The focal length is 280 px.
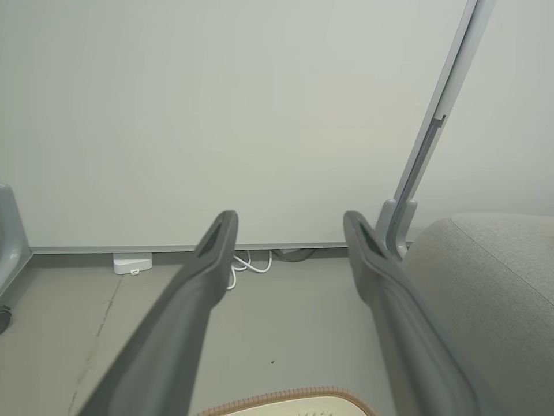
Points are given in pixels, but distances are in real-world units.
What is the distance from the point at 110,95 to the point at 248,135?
0.275m

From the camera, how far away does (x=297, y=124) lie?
25.59 inches

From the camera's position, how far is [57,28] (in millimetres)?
480

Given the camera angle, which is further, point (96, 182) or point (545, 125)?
point (545, 125)

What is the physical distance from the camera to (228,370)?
1.875ft

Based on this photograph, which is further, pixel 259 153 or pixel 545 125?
pixel 545 125

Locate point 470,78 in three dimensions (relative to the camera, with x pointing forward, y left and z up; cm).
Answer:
(66.8, -49.8, 33.4)

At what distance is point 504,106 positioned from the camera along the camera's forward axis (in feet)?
2.379

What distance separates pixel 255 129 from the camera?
2.086ft

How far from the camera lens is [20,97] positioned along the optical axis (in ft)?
1.713

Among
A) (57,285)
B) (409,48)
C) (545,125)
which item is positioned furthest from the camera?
(545,125)

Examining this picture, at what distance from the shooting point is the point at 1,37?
47.0cm

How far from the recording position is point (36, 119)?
21.50 inches

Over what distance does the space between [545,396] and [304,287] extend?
21.26 inches

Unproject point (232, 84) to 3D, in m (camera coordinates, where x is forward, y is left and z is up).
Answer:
(0.580, 0.090, 0.255)

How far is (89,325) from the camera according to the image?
61.5cm

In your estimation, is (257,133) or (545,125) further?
(545,125)

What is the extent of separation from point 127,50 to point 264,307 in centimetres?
62.0

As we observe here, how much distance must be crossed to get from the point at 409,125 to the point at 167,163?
60.5 cm

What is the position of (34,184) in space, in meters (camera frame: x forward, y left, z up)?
(0.607, 0.505, 0.050)

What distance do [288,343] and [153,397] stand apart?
64.2cm

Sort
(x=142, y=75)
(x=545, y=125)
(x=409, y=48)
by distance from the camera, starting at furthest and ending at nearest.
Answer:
(x=545, y=125)
(x=409, y=48)
(x=142, y=75)

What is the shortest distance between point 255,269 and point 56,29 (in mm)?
673
